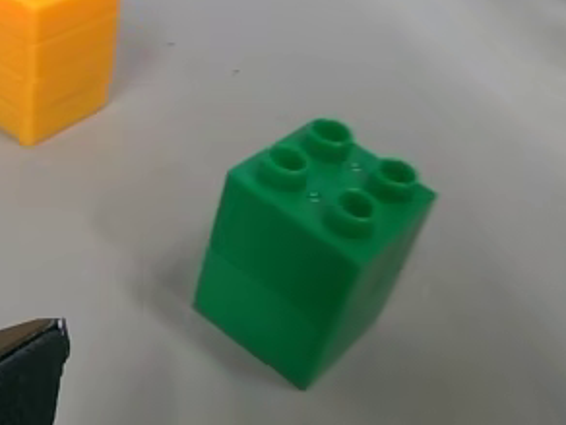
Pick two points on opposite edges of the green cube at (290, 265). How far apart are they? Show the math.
Physical size ≈ 4.7 cm
Opposite edges: (242, 344), (362, 147)
Size in the image = √((362 - 242)² + (344 - 147)²) = 231 px
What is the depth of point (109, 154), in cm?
19.6
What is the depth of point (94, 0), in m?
0.179
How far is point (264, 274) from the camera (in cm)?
14.6
